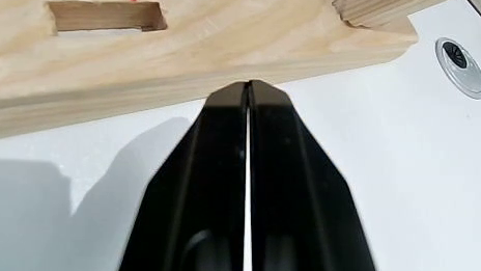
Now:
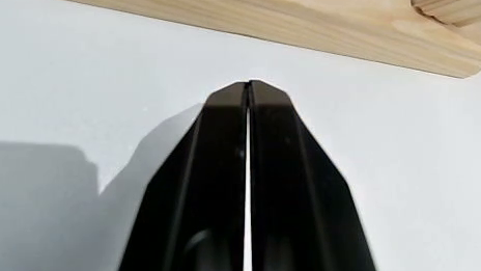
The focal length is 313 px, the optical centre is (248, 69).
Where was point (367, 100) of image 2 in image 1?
hidden
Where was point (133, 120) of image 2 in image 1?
[41, 152]
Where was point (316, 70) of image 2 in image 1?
hidden
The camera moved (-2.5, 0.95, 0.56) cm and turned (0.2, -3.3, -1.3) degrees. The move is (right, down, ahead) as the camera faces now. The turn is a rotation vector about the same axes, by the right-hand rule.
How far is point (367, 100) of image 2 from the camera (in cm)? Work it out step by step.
In image 1: hidden, so can't triangulate
Depth ≈ 15.1 cm
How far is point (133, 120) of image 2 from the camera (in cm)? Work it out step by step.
In image 1: (41, 152)
Lens distortion: small
Corrected for the turn = (41, 152) rotated by (-0.2, 3.3, 1.3) degrees = (64, 146)
Shift in x = 64 - 133 = -69 px
Pixels from centre = 64 - 248 = -184 px
Depth = (focal length × move right - pixels from centre × move ahead) / shift = (313 × (-2.5) - (-184) × 0.56) / (-69) = (-782.5 - (-103.04)) / (-69) = -679.46 / (-69) = 9.8 cm
